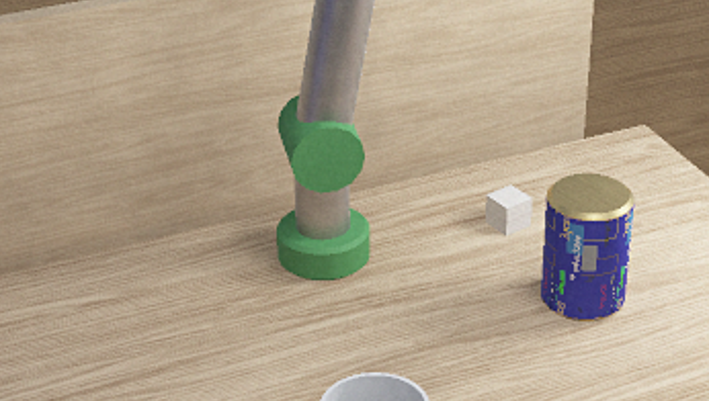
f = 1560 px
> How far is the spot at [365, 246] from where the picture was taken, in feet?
Around 4.6 ft
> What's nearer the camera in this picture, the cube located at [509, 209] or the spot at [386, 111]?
The cube located at [509, 209]
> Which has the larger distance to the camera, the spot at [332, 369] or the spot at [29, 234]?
The spot at [29, 234]
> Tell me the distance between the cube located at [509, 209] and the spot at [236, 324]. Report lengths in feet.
Around 0.9 ft
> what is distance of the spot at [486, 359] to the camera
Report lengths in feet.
Around 4.3 ft
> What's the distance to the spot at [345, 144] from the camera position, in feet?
Around 4.4 ft
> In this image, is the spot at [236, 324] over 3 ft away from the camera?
Yes
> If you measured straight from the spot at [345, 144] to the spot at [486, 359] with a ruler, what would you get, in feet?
Around 0.7 ft
